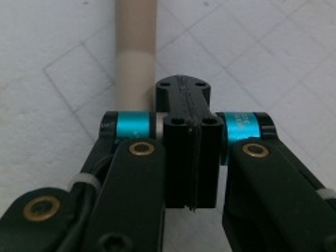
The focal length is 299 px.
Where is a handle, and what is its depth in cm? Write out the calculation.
Pixel: (135, 6)
Edge pixels: (115, 17), (155, 17)
Apparent span = 155 - 115 = 40 px
Actual span: about 1.7 cm
Distance from the camera = focal length * actual span / apparent span = 299 * 1.7 / 40 = 12.7 cm
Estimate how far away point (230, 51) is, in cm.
12.6
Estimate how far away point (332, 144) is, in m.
0.111
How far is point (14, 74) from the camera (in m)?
0.123
